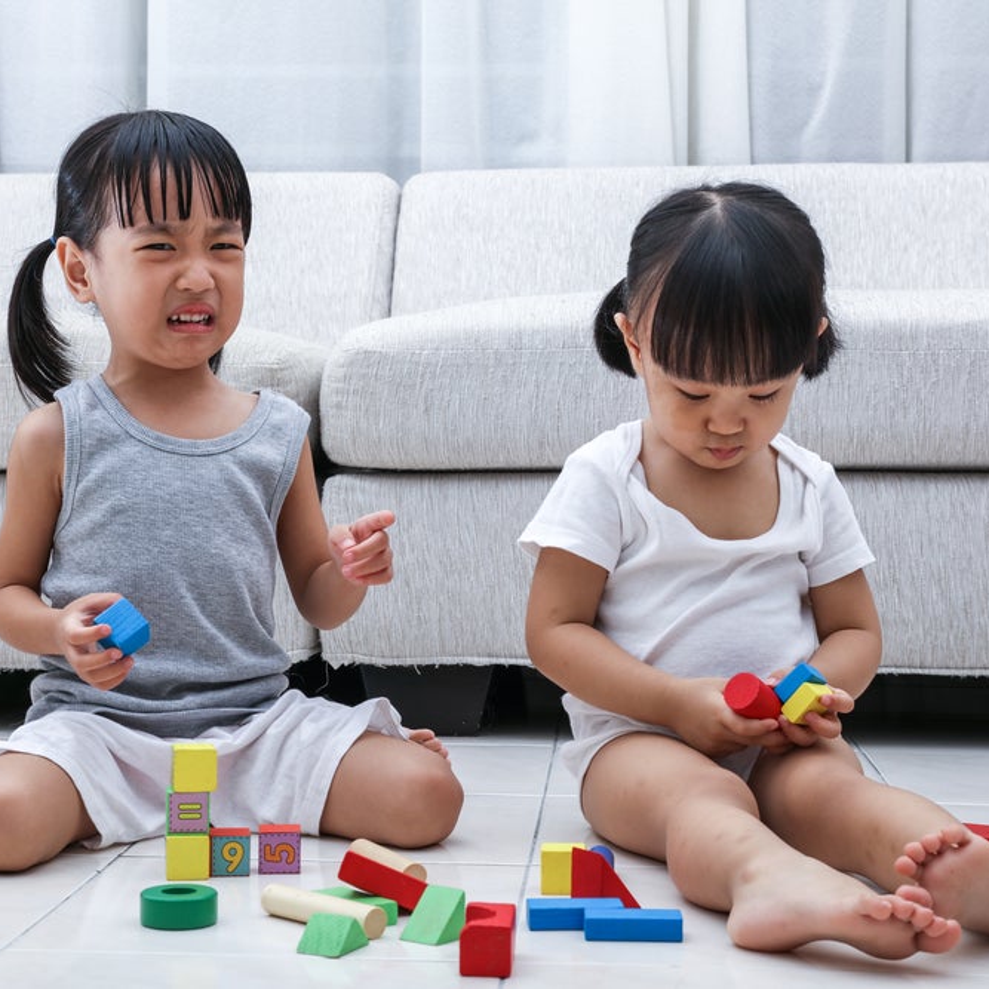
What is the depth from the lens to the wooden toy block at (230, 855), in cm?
113.3
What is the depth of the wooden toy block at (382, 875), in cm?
103.6
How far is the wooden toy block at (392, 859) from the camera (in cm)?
105.8
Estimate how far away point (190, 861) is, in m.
1.118
